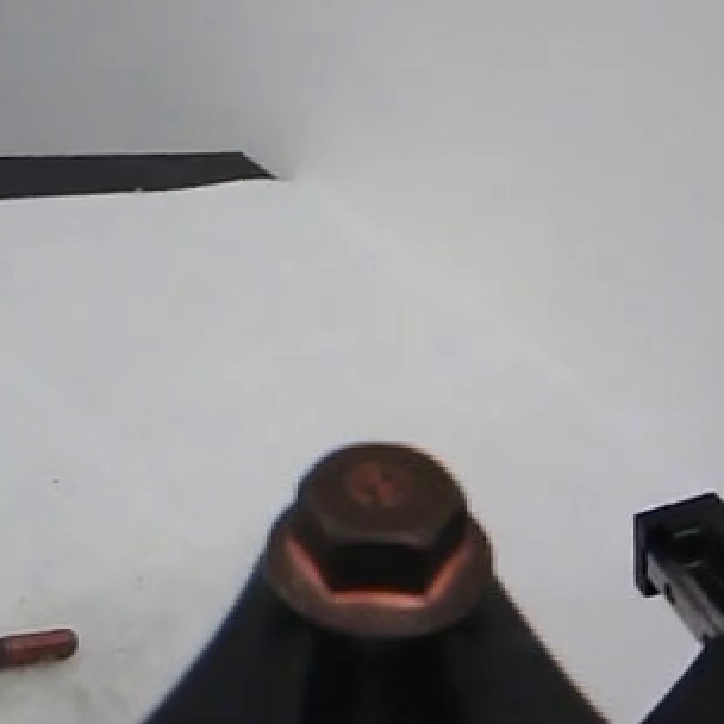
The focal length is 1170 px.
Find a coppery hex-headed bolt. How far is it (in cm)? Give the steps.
Location: (375, 551)
Endpoints: (297, 493), (476, 602)
Size in the image = √((476 − 297)² + (602 − 493)²) = 210 px
True size ≈ 1.8 cm
Distance = focal length × true size ÷ size in the image = 1170 × 1.8 ÷ 210 = 10.0 cm
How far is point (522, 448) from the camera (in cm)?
69.8
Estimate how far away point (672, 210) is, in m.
0.739
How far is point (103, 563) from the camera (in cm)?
46.2
